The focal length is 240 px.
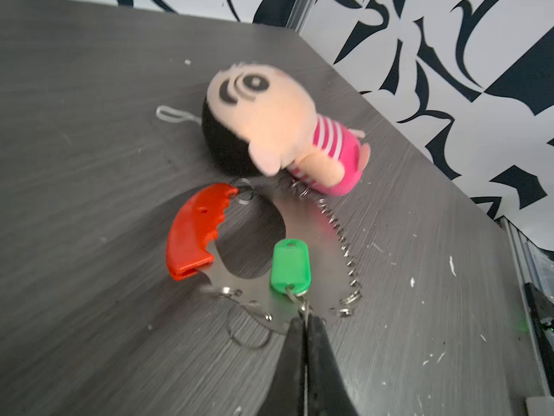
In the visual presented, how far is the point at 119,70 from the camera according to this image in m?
0.263

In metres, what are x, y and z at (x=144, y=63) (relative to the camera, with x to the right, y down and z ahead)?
(-0.150, -0.155, 0.285)

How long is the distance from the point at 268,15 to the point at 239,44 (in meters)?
0.227

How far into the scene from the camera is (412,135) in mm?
589

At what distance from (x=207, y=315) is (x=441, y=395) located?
0.225 meters

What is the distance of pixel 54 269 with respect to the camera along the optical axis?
0.155 m

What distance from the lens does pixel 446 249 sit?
34.9 cm

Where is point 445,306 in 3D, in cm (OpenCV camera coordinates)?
(21.0, 11.5, 27.5)

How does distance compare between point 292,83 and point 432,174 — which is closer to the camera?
point 292,83

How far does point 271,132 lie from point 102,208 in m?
0.130

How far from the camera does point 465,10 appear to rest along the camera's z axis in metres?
0.429

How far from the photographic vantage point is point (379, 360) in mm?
205

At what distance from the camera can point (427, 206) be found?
1.300 ft

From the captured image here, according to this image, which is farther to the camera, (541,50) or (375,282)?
(541,50)

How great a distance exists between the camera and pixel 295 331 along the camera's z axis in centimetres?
8.3

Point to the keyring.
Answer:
(291, 267)

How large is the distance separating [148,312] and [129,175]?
4.07 inches

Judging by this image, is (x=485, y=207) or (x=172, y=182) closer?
(x=172, y=182)
